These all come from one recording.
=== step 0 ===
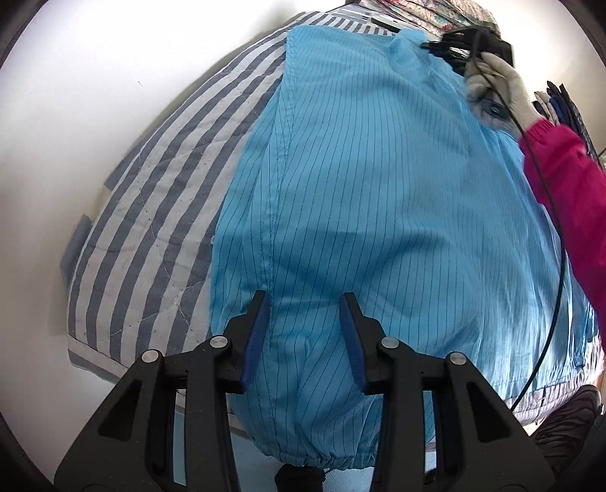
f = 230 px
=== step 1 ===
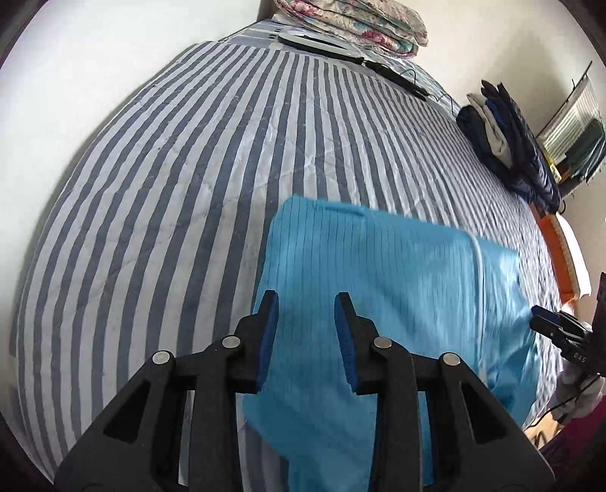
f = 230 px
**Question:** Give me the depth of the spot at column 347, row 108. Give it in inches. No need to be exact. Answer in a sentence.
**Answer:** The spot at column 347, row 108 lies at roughly 13in from the camera.

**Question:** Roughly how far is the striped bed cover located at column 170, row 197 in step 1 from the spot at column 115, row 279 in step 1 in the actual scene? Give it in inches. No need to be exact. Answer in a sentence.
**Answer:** The Euclidean distance from the striped bed cover located at column 170, row 197 in step 1 to the spot at column 115, row 279 in step 1 measures 3in.

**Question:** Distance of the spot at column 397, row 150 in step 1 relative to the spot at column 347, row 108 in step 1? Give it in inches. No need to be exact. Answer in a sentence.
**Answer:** Taking depth into account, the spot at column 347, row 108 in step 1 and the spot at column 397, row 150 in step 1 are 4in apart.

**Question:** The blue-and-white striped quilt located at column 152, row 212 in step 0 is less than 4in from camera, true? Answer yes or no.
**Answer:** no

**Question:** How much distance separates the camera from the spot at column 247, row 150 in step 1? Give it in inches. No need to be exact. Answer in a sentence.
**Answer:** From the lens, the spot at column 247, row 150 in step 1 is about 9in away.

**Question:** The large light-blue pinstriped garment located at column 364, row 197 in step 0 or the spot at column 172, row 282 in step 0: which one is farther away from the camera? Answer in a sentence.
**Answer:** For the large light-blue pinstriped garment located at column 364, row 197 in step 0 versus the spot at column 172, row 282 in step 0, the deeper object is the large light-blue pinstriped garment located at column 364, row 197 in step 0.

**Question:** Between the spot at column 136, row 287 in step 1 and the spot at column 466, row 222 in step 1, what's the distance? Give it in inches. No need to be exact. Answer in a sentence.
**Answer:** The estimated distance from the spot at column 466, row 222 in step 1 to the spot at column 136, row 287 in step 1 is 15in.

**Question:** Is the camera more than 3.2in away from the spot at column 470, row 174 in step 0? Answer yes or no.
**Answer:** yes

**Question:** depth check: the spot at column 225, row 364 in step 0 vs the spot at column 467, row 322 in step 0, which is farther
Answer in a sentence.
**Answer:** Between the spot at column 225, row 364 in step 0 and the spot at column 467, row 322 in step 0, the one lying at greater depth is the spot at column 467, row 322 in step 0.

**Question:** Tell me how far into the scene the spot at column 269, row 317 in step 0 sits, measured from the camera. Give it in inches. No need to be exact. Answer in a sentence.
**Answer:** From where the picture was taken, the spot at column 269, row 317 in step 0 is about 5in away.

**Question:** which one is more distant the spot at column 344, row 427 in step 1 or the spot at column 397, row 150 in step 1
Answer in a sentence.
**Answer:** Checking the spot at column 344, row 427 in step 1 against the spot at column 397, row 150 in step 1, the farther from the camera turns out to be the spot at column 397, row 150 in step 1.

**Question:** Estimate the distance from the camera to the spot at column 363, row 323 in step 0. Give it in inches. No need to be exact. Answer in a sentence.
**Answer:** The spot at column 363, row 323 in step 0 has a depth from the camera of 4in.

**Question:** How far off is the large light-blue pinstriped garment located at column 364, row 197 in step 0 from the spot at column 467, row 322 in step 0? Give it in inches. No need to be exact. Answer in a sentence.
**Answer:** The distance from the spot at column 467, row 322 in step 0 to the large light-blue pinstriped garment located at column 364, row 197 in step 0 is 4in.

